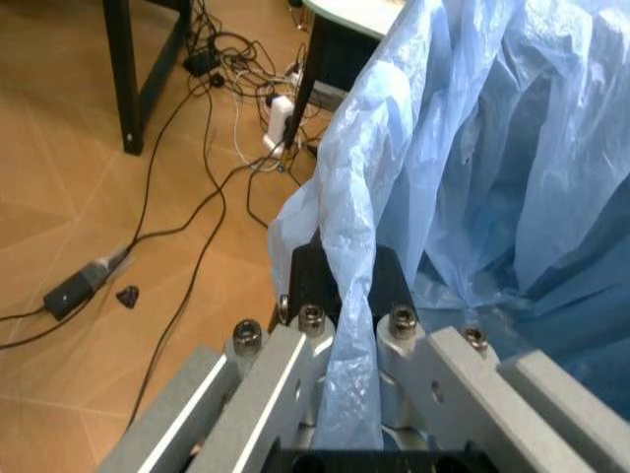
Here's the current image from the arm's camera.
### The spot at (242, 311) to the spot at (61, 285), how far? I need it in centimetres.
around 45.7 centimetres

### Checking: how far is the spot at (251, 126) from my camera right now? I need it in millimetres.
around 1373 millimetres

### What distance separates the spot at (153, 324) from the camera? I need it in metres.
around 0.847 metres

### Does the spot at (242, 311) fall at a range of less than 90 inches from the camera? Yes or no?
yes

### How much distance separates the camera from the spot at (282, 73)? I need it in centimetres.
around 166.2 centimetres

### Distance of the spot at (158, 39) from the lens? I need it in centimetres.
around 151.2 centimetres

